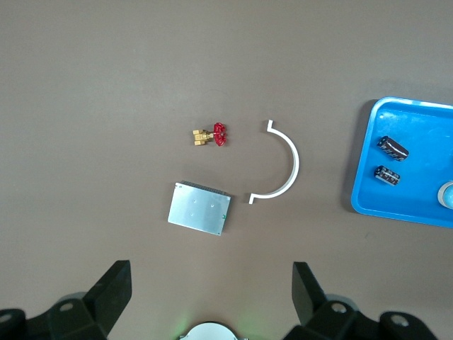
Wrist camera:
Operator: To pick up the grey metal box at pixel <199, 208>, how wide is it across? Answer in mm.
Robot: 131
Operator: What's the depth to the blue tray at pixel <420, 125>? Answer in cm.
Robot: 61.1
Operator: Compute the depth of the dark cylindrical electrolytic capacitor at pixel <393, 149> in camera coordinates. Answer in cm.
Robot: 59.0
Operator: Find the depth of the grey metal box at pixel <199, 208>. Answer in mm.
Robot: 637
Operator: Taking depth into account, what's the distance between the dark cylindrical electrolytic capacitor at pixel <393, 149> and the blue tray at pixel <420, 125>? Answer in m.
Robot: 0.094
